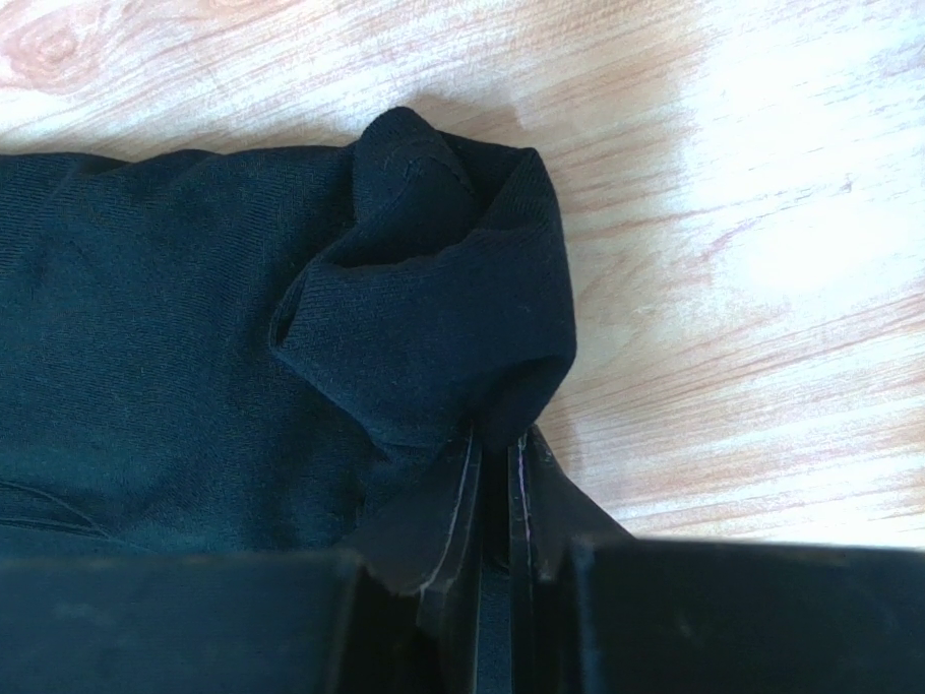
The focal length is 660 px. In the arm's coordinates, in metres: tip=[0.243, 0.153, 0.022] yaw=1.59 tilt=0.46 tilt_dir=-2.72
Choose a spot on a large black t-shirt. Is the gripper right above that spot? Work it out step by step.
Large black t-shirt: at (187, 341)
Where the gripper would land: (499, 414)
Offset right in the picture: about -0.074 m
Offset up in the picture: about 0.018 m
Picture right, in the arm's axes = (cos(yaw), sin(yaw)) = (cos(1.59), sin(1.59)) = (-0.019, 1.000)
Picture up, in the arm's axes = (-sin(yaw), cos(yaw)) = (-1.000, -0.019)
Move = offset right * picture right + offset up * picture up = -0.074 * (-0.019, 1.000) + 0.018 * (-1.000, -0.019) = (-0.017, -0.074) m
Target = tip + move = (0.243, 0.153) + (-0.017, -0.074) = (0.226, 0.079) m
Distance to move = sqrt((-0.017)^2 + (-0.074)^2) = 0.076 m
Lined up (within 0.02 m)? 0.076 >= 0.02, so no
